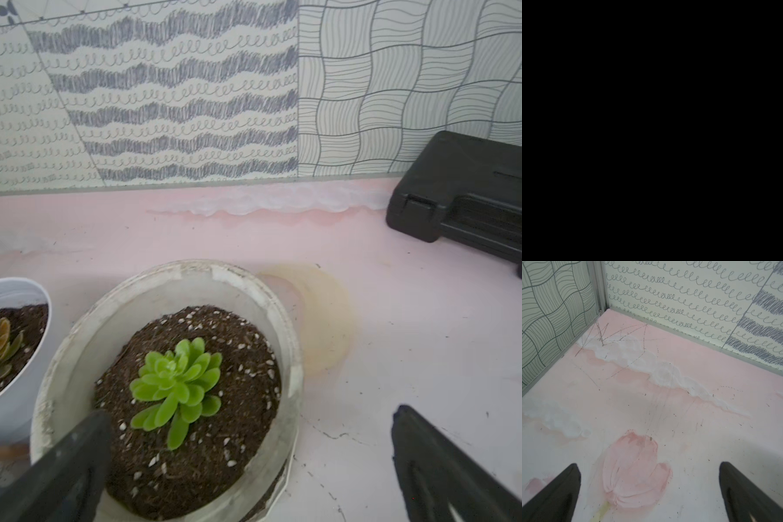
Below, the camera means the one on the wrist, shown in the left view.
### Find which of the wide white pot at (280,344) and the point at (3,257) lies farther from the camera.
point at (3,257)

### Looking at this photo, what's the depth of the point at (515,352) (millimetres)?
318

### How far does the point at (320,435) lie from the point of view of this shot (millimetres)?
282

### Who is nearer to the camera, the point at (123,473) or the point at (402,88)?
point at (123,473)

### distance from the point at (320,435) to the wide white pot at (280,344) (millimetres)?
138

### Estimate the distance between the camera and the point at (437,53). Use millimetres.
426

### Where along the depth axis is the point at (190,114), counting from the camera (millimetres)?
502

